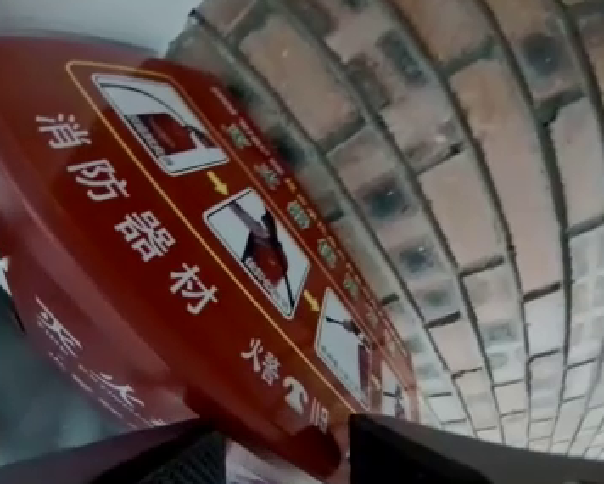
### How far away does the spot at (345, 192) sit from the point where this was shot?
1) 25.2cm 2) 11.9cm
1

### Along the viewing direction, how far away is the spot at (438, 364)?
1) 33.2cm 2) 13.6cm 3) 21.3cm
1

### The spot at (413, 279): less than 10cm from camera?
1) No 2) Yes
1

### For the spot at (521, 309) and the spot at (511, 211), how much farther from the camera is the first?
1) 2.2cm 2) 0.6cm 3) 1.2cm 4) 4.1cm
4

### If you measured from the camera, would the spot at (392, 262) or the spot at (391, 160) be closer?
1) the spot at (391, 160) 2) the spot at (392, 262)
1

